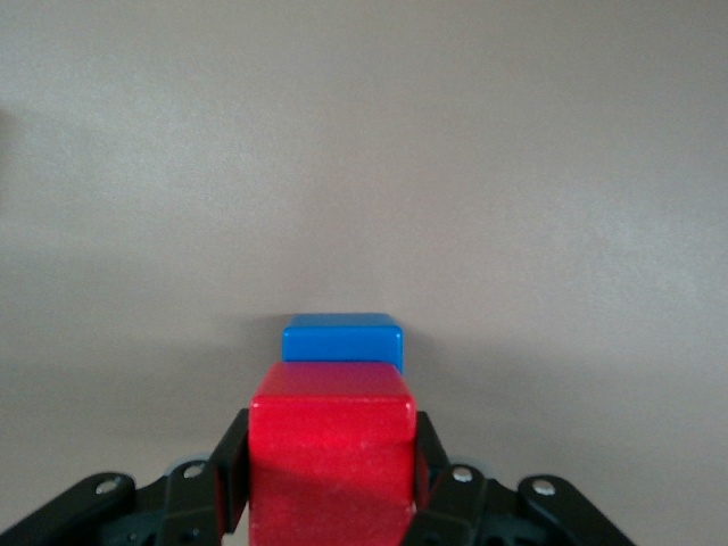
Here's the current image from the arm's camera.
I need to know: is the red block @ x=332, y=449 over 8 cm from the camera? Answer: Yes
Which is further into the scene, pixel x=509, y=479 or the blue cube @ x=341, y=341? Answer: pixel x=509, y=479
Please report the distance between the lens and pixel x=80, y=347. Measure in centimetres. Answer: 21.8
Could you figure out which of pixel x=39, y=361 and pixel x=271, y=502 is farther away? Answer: pixel x=39, y=361
